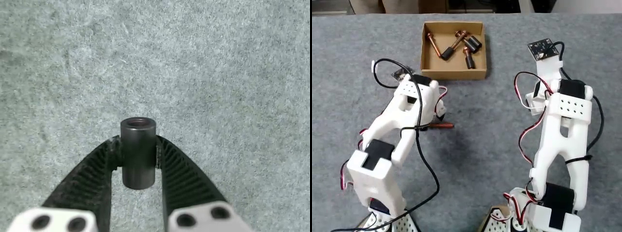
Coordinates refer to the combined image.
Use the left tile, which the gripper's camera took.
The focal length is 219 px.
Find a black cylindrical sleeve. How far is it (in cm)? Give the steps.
Position in the image: (138, 160)
Opposite edges: (138, 117), (138, 189)
Apparent size = 189 − 117 = 72 px
Physical size ≈ 4.3 cm
Distance = focal length × physical size ÷ apparent size = 219 × 4.3 ÷ 72 = 13.1 cm
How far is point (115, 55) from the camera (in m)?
0.199
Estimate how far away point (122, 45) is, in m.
0.199
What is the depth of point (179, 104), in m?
0.215
